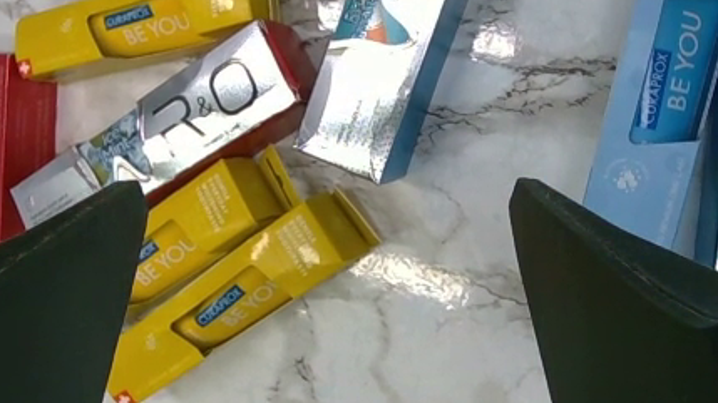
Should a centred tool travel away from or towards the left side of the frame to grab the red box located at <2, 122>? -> towards
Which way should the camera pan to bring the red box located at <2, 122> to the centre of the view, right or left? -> left
